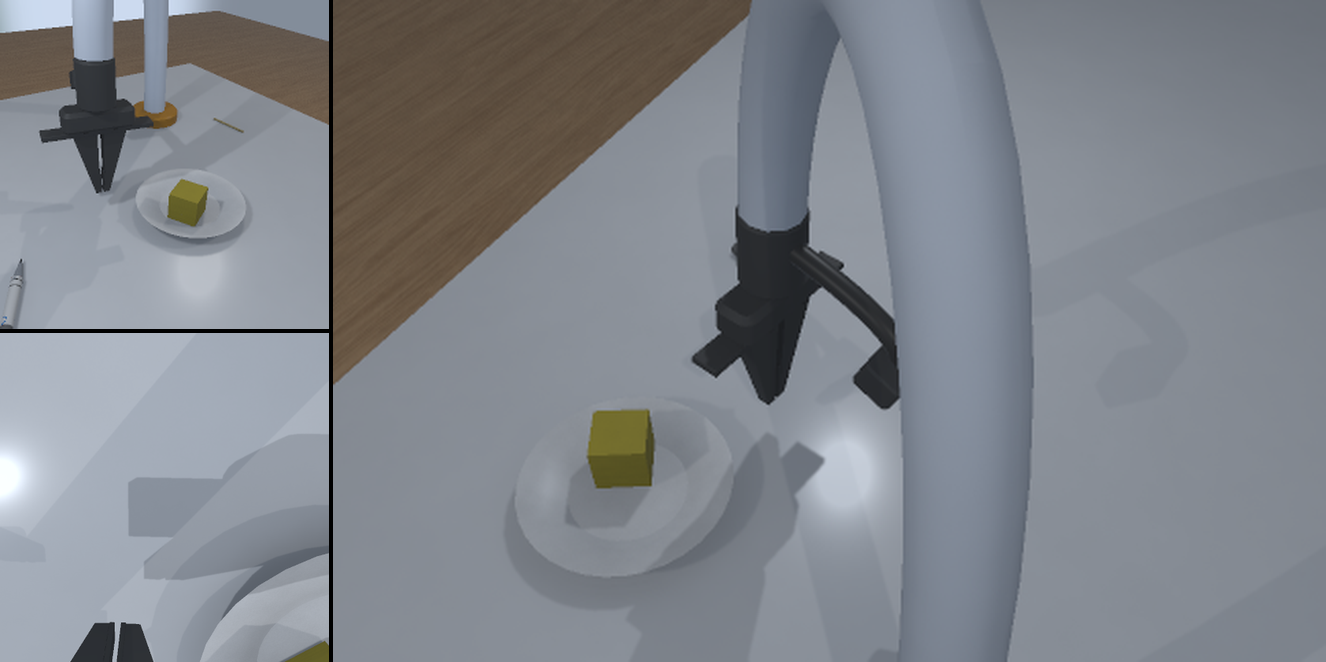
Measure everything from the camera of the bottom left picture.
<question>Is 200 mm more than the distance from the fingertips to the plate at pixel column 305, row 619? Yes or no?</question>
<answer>Yes</answer>
